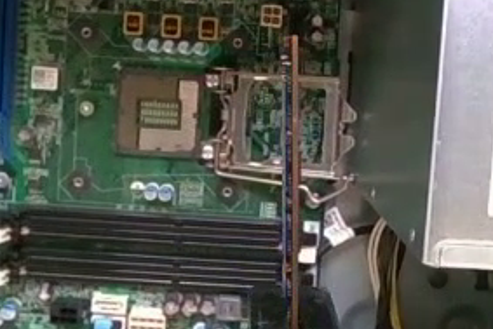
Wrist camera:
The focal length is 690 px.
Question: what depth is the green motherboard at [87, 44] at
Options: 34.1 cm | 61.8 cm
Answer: 34.1 cm

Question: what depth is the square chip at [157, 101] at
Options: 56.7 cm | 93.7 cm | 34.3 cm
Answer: 34.3 cm

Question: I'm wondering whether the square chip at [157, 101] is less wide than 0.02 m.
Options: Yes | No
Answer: No

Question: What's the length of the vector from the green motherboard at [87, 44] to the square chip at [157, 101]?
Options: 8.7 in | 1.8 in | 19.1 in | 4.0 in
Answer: 1.8 in

